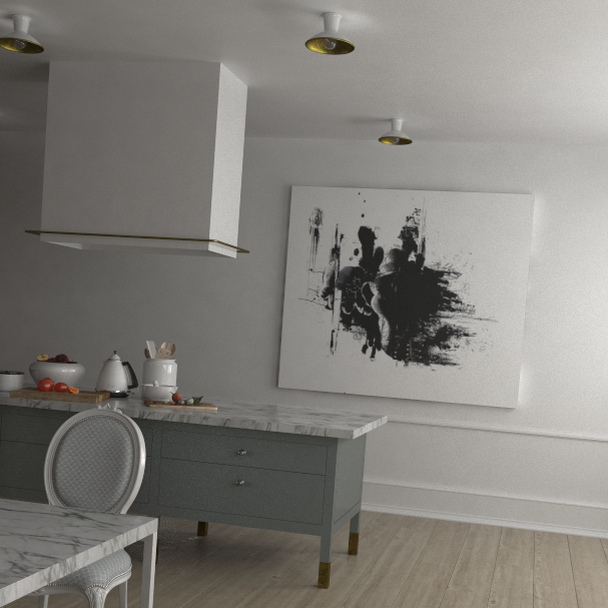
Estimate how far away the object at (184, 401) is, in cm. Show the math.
Opposite edges: (168, 401), (199, 403)
True span ≈ 14.8 cm
Span in the image = sqrt((199 - 168)^2 + (403 - 401)^2) = 31 px
Focal length ≈ 890 px
Distance from the camera = focal length * true span / span in the image = 890 * 14.8 / 31 = 424.9 cm
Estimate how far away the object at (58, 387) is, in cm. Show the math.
Opposite edges: (36, 387), (79, 389)
True span ≈ 20.3 cm
Span in the image = sqrt((79 - 36)^2 + (389 - 387)^2) = 43 px
Distance from the camera = focal length * true span / span in the image = 890 * 20.3 / 43 = 420.2 cm
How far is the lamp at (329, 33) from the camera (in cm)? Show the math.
Opposite edges: (305, 45), (353, 45)
True span ≈ 19.2 cm
Span in the image = 353 - 305 = 48 px
Distance from the camera = focal length * true span / span in the image = 890 * 19.2 / 48 = 356.0 cm
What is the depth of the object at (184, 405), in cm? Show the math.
Opposite edges: (144, 402), (217, 407)
True span ≈ 35.5 cm
Span in the image = sqrt((217 - 144)^2 + (407 - 402)^2) = 73 px
Distance from the camera = focal length * true span / span in the image = 890 * 35.5 / 73 = 432.8 cm
